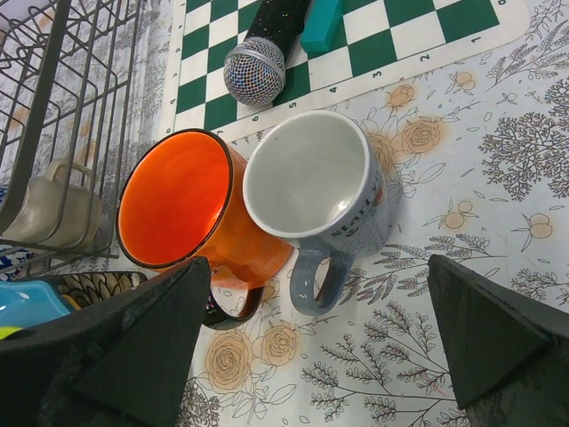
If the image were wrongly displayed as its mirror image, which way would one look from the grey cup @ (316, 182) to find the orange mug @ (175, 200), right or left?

Right.

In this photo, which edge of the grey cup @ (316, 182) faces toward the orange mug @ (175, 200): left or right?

Left.

